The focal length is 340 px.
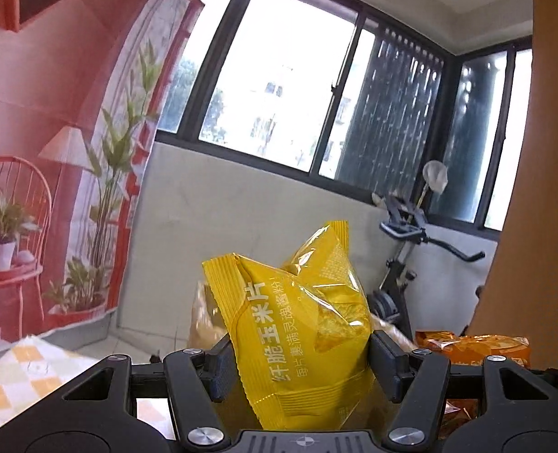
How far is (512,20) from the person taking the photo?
1325mm

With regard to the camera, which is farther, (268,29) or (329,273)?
(268,29)

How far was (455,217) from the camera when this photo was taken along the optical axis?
1.774 meters

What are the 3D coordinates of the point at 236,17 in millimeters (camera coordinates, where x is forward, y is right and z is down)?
(1717, -268, -1228)

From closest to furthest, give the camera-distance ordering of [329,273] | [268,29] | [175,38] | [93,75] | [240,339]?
[240,339] < [329,273] < [93,75] < [175,38] < [268,29]

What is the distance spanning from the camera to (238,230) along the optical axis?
173.0 cm

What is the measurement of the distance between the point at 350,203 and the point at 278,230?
1.399ft

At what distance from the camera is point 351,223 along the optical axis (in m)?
1.850

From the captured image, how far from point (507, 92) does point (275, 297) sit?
1993mm

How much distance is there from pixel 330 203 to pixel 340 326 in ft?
5.623

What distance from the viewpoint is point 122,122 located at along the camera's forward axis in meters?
1.179

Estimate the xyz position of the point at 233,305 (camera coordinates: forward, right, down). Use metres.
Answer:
(0.129, -0.018, 0.030)

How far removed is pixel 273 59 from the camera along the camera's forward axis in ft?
5.935

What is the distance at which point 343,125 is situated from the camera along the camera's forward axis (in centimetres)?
194.5

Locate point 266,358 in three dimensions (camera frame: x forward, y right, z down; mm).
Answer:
(122, -5, 50)

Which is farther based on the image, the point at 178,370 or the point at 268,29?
the point at 268,29

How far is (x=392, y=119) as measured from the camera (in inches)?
78.94

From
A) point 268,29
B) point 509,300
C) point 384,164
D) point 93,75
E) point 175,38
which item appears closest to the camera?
point 509,300

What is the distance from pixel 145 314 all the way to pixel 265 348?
1.733 metres

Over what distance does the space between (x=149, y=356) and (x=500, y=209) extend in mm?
1872

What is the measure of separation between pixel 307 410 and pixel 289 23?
2.125m

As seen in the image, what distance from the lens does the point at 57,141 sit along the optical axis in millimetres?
903

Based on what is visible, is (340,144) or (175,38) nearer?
(175,38)
